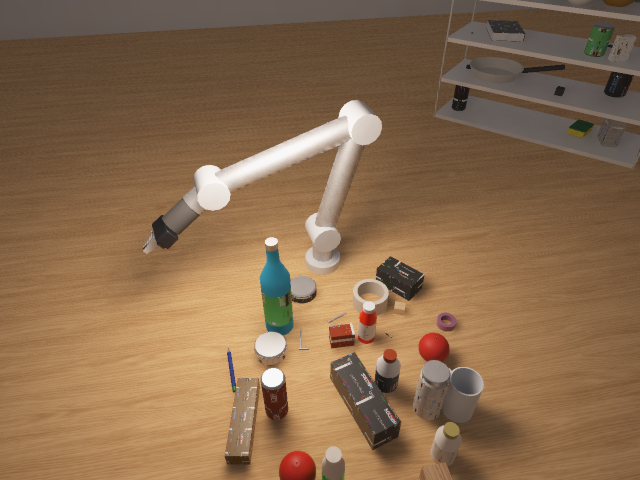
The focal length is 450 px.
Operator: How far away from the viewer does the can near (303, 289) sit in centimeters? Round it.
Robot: 130 cm
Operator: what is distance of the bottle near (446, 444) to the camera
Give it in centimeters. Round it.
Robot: 91 cm
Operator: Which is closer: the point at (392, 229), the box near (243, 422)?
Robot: the box near (243, 422)
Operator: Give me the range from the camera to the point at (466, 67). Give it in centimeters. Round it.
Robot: 219 cm
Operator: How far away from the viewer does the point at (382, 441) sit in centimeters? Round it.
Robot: 98 cm
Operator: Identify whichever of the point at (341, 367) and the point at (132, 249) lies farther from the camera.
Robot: the point at (132, 249)
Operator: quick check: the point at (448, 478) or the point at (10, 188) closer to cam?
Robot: the point at (448, 478)
